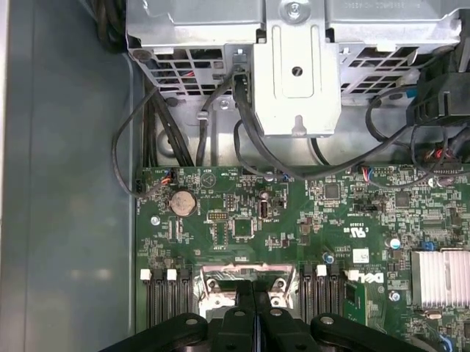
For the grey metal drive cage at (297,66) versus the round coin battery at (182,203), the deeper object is the round coin battery.
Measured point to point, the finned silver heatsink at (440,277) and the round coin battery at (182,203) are 21 cm apart.
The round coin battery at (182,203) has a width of 2 cm.
